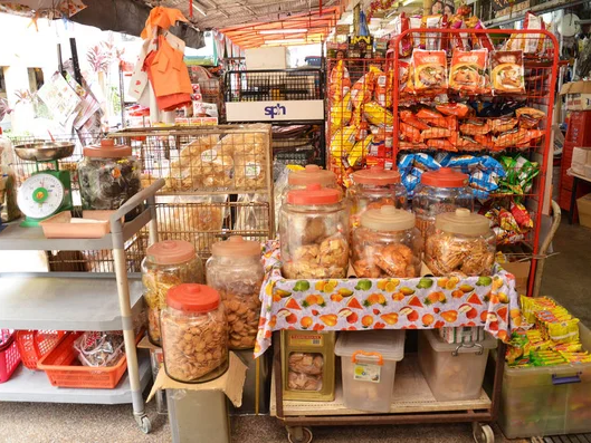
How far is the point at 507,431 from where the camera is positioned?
2.37m

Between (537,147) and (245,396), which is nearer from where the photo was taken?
(245,396)

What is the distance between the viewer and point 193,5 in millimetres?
6348

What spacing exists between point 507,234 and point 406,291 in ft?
5.51

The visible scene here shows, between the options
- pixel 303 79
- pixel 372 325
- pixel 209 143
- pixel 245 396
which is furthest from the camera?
pixel 303 79

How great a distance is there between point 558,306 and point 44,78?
5.25 metres

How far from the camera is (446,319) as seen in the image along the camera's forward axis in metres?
2.10

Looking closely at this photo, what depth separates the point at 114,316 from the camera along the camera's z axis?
2.39 metres

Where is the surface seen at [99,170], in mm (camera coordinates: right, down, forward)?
(-931, -245, 2426)

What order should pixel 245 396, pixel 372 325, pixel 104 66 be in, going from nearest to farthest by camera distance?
pixel 372 325 → pixel 245 396 → pixel 104 66

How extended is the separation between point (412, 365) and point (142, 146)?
1989 mm

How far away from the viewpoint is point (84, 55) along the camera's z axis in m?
5.86

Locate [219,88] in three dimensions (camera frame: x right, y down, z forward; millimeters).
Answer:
(-999, -1750, 6685)

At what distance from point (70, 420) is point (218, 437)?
0.87m

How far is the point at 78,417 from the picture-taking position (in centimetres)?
263

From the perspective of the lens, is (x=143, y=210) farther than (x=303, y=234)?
Yes

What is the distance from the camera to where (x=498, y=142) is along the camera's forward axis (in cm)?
329

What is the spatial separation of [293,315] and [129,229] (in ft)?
2.82

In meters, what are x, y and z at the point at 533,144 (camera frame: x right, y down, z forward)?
(1.60, -0.52, 3.38)

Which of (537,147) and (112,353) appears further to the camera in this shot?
(537,147)

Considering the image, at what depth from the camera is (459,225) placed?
208cm

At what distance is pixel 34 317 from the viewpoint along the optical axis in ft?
7.85

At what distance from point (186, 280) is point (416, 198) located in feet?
4.59
